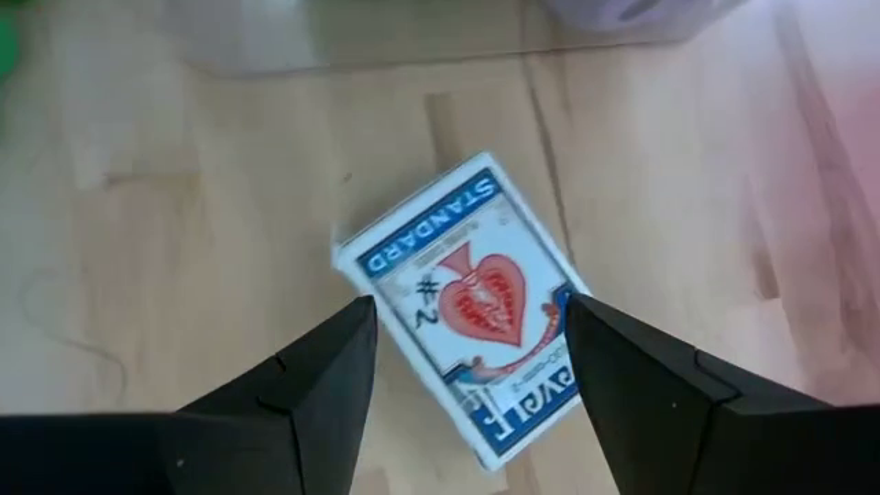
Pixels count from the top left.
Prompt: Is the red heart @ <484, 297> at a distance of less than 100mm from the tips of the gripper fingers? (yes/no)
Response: Yes.

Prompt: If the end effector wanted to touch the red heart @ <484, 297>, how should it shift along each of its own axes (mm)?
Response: Right 6mm / down 21mm / forward 51mm.

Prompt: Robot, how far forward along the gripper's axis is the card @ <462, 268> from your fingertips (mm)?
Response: Around 55mm.

